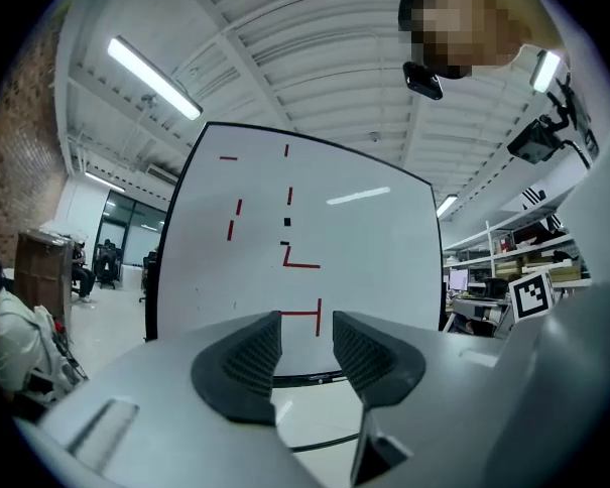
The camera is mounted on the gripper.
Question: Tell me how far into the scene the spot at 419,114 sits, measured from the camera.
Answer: Roughly 104.6 cm.

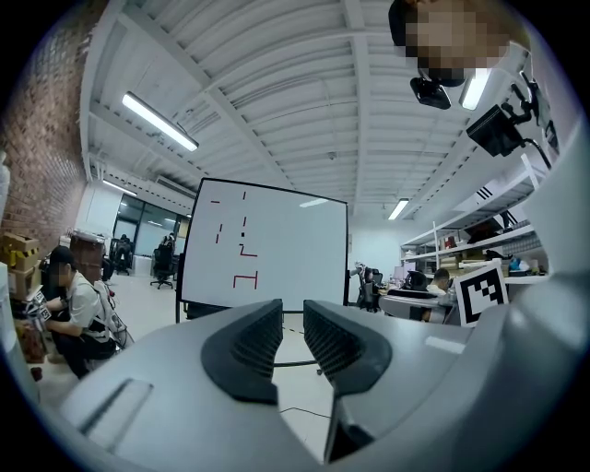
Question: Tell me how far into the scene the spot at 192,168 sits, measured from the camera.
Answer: Roughly 253.2 cm.

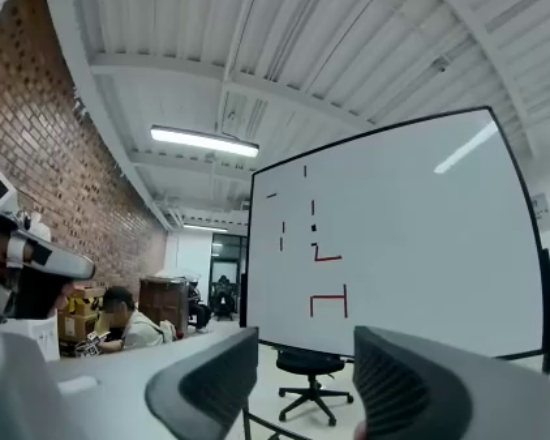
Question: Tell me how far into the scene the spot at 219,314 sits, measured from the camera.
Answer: Roughly 500.2 cm.

